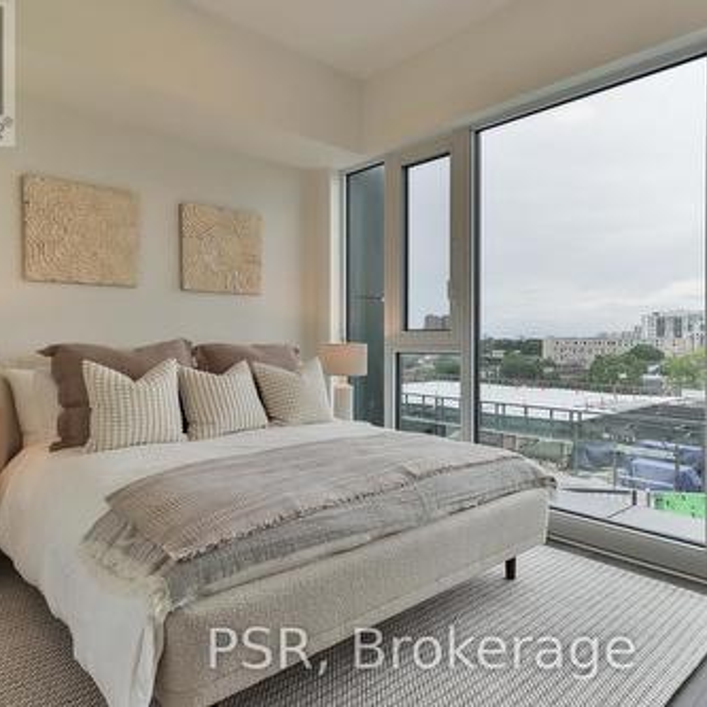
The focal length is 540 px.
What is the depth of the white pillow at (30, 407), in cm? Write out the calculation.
Edges: (24, 368), (48, 443)
Actual span ~ 39.0 cm
Span in pixels = sqrt((48 - 24)**2 + (443 - 368)**2) = 79 px
Distance from the camera = focal length * actual span / span in pixels = 540 * 39.0 / 79 = 266.6 cm
